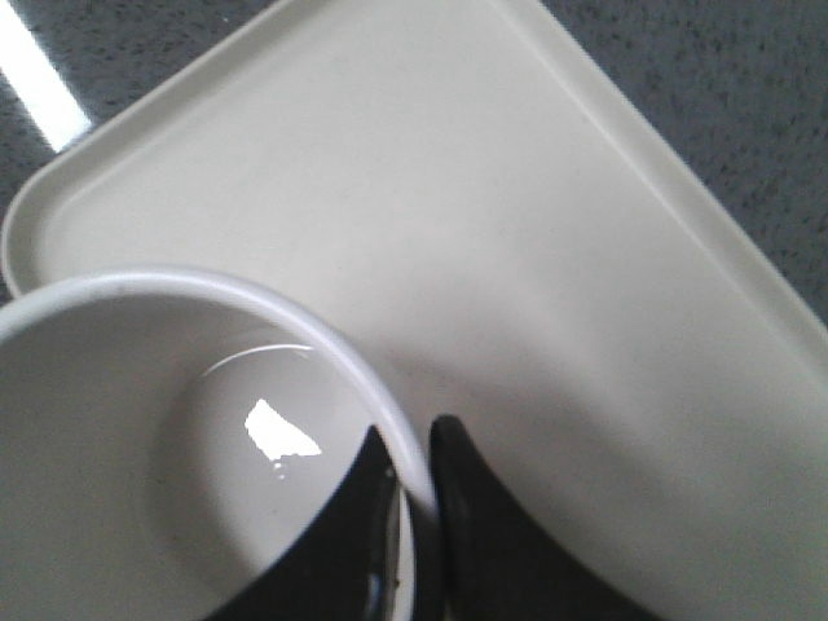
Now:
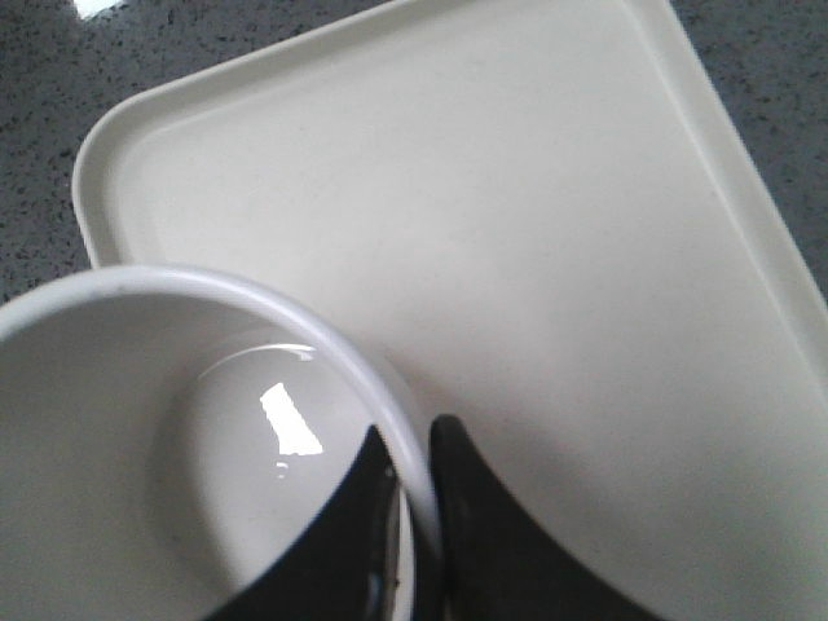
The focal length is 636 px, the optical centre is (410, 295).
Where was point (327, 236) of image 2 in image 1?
[242, 253]
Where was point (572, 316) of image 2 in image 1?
[482, 267]
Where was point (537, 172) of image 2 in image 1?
[419, 146]
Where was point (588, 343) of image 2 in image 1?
[502, 288]
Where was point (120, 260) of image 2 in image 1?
hidden
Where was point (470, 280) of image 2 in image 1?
[381, 259]
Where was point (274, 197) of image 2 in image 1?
[187, 231]
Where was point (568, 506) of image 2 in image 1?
[519, 443]
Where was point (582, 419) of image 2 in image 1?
[514, 359]
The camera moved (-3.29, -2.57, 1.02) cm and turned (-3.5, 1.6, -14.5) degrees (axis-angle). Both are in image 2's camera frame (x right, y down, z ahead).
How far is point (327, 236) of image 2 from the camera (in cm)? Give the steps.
In image 1: (242, 253)
Lens distortion: small
Without the rotation = (242, 253) rotated by (3.5, -1.6, 14.5) degrees = (243, 170)
Parallax in x = 243 - 327 = -84 px
Pixels from centre = 243 - 410 = -167 px
Depth = (focal length * move right - pixels from centre * move ahead) / parallax = (636 * (-3.29) - (-167) * 1.02) / (-84) = (-2092.44 - (-170.34)) / (-84) = -1922.1 / (-84) = 22.9 cm
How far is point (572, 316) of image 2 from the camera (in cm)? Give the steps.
In image 1: (482, 267)
Lens distortion: small
Without the rotation = (482, 267) rotated by (3.5, -1.6, 14.5) degrees = (474, 245)
Parallax in x = 474 - 572 = -98 px
Pixels from centre = 474 - 410 = 64 px
Depth = (focal length * move right - pixels from centre * move ahead) / parallax = (636 * (-3.29) - 64 * 1.02) / (-98) = (-2092.44 - 65.28) / (-98) = -2157.72 / (-98) = 22.0 cm
